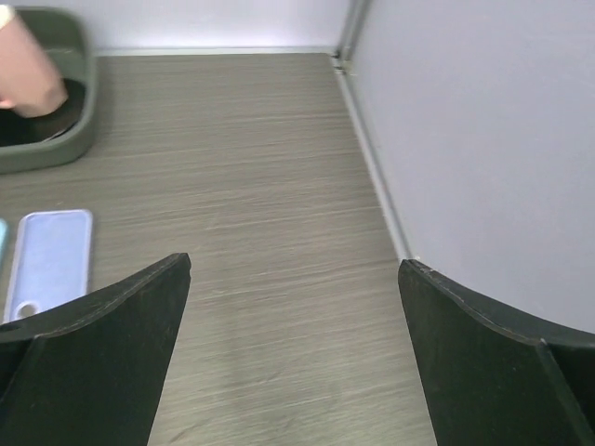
Tell me which way, left or right, the TCP should go for the light blue case at x=52, y=251.
=> left
how far forward along the approach axis is the light blue case at x=52, y=251 relative to the finger tips
In centimetres, please. A rough figure will do. Leave out the unit.
=> 16
